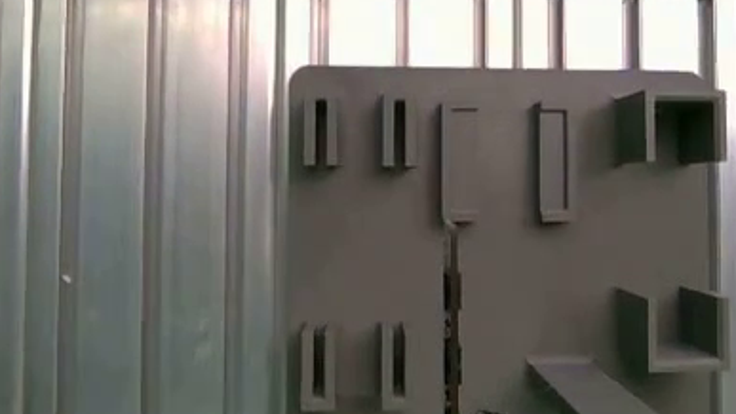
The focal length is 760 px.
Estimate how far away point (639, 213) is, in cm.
37.2
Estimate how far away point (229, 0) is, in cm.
37.0
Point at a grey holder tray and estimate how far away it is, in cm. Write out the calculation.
Position in the image: (571, 175)
Edge pixels: (286, 294), (723, 299)
Size in the image = √((723 - 286)² + (299 - 294)²) = 437 px
Physical size ≈ 20.1 cm
Depth = focal length × physical size / size in the image = 760 × 20.1 / 437 = 35.0 cm
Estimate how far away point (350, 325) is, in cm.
35.9
